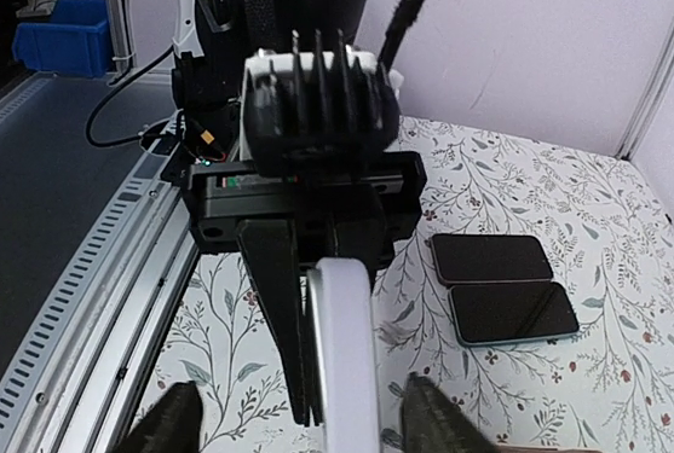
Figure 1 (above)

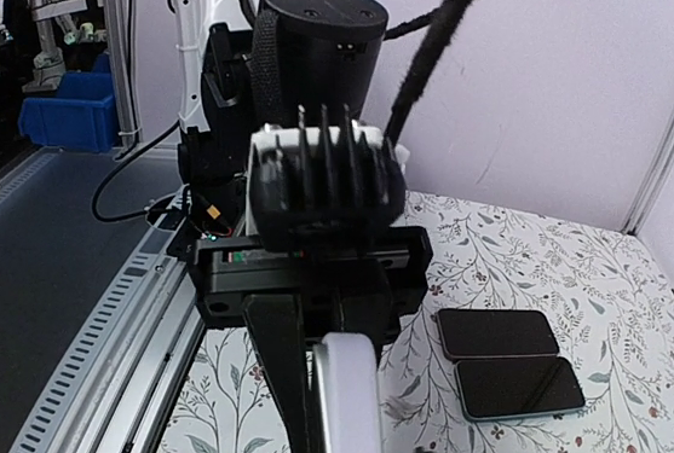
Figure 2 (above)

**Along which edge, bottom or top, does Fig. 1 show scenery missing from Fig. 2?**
bottom

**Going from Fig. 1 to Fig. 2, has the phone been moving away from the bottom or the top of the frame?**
the top

